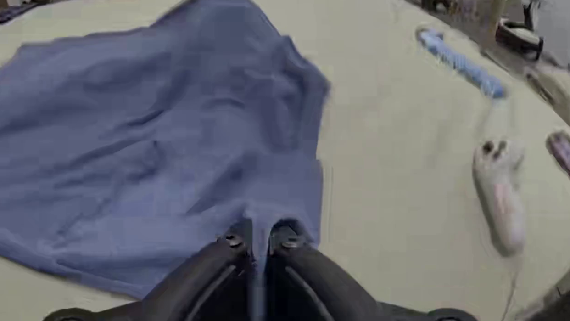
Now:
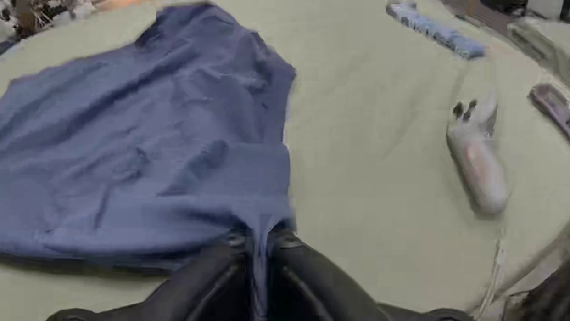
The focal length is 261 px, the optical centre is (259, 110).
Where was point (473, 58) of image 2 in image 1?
[497, 97]
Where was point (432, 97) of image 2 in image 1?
[458, 131]
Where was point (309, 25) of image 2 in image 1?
[340, 39]
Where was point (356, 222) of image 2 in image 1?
[386, 247]
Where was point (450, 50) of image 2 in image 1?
[475, 86]
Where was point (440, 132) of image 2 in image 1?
[466, 166]
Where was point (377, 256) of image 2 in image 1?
[403, 284]
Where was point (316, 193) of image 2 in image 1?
[348, 214]
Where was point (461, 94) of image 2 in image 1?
[486, 131]
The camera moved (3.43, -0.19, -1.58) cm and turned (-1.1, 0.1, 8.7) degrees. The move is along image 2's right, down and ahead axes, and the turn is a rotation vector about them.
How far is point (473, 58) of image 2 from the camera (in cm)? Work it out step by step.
Same point in image 1: (497, 97)
Lens distortion: too large to triangulate
Estimated depth ≈ 35.5 cm
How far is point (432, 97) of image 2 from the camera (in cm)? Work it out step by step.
Same point in image 1: (458, 131)
Lens distortion: too large to triangulate
Estimated depth ≈ 28.7 cm
